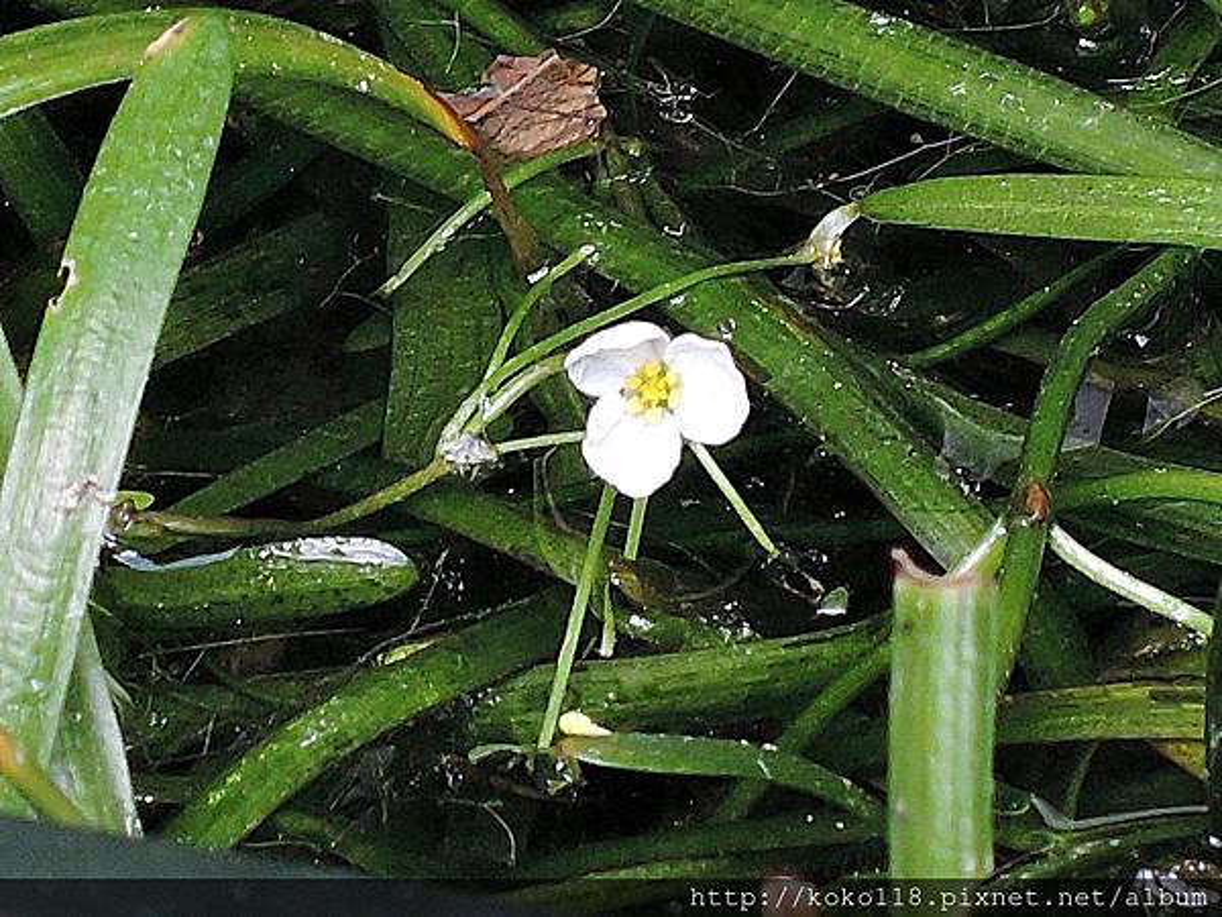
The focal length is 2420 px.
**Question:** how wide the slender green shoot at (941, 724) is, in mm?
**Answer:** 9 millimeters

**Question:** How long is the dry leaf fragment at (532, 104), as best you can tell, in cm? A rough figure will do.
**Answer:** 2 centimeters

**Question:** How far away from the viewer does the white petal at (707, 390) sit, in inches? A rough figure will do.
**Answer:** 11 inches

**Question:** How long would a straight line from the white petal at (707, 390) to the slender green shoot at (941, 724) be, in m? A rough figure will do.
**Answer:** 0.07 meters

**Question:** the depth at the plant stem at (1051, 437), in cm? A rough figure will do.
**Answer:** 29 centimeters

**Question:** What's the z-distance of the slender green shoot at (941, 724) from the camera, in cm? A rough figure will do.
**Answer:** 22 centimeters

